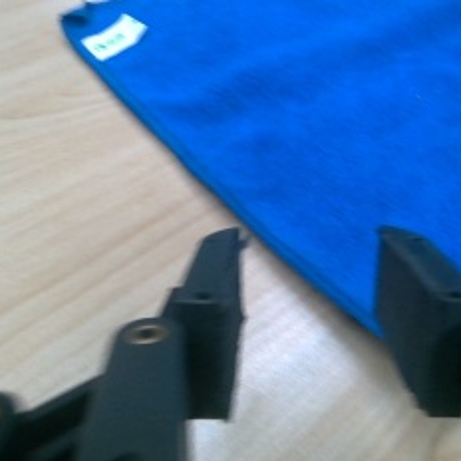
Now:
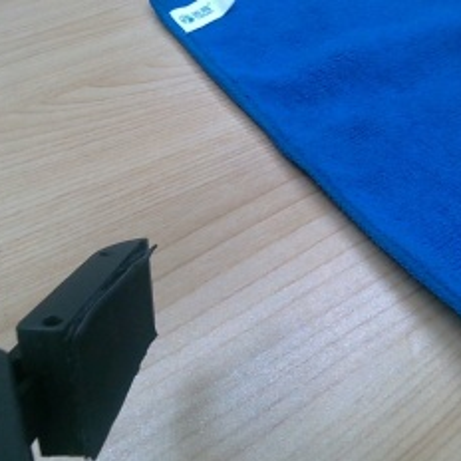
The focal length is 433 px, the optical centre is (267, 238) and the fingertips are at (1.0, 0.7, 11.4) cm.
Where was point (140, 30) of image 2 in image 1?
[55, 60]
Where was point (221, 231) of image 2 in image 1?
[130, 250]
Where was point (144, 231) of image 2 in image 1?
[55, 257]
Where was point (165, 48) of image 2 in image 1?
[79, 77]
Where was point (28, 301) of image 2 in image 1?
out of view
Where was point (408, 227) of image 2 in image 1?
[304, 232]
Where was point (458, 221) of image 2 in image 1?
[351, 223]
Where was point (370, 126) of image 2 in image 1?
[272, 139]
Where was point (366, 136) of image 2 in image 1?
[268, 149]
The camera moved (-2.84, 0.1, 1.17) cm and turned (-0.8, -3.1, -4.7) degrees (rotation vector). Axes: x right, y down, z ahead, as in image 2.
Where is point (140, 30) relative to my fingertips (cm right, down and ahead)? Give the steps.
In image 1: (55, 60)
Lens distortion: small
Corrected for the turn = (55, 60) rotated by (0.8, 3.1, 4.7) degrees = (97, 42)
Shift in x = 97 − 140 = -43 px
Pixels from centre = 97 − 267 = -170 px
Depth = (focal length × move right − pixels from centre × move ahead) ÷ shift = (433 × (-2.84) − (-170) × 1.17) ÷ (-43) = (-1229.72 − (-198.9)) ÷ (-43) = -1030.82 ÷ (-43) = 24.0 cm
Right of the camera = (x − centre x) × depth ÷ focal length = (140 − 267) × 24.0 ÷ 433 = -7.0 cm
Down from the camera = (y − centre y) × depth ÷ focal length = (30 − 238) × 24.0 ÷ 433 = -11.5 cm
From the fingertips = (right, down, depth) − fingertips = (-7.0, -11.5, 24.0) − (1.0, 0.7, 11.4) = (-8.0, -12.2, 12.6) cm
Between the fingers? no
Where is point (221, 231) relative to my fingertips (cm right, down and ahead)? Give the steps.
In image 1: (130, 250)
Lens distortion: small
Corrected for the turn = (130, 250) rotated by (0.8, 3.1, 4.7) degrees = (155, 234)
Shift in x = 155 − 221 = -66 px
Pixels from centre = 155 − 267 = -112 px
Depth = (focal length × move right − pixels from centre × move ahead) ÷ shift = (433 × (-2.84) − (-112) × 1.17) ÷ (-66) = (-1229.72 − (-131.04)) ÷ (-66) = -1098.68 ÷ (-66) = 16.6 cm
Right of the camera = (x − centre x) × depth ÷ focal length = (221 − 267) × 16.6 ÷ 433 = -1.8 cm
Down from the camera = (y − centre y) × depth ÷ focal length = (231 − 238) × 16.6 ÷ 433 = -0.3 cm
From the fingertips = (right, down, depth) − fingertips = (-1.8, -0.3, 16.6) − (1.0, 0.7, 11.4) = (-2.8, -1.0, 5.2) cm
Between the fingers? no
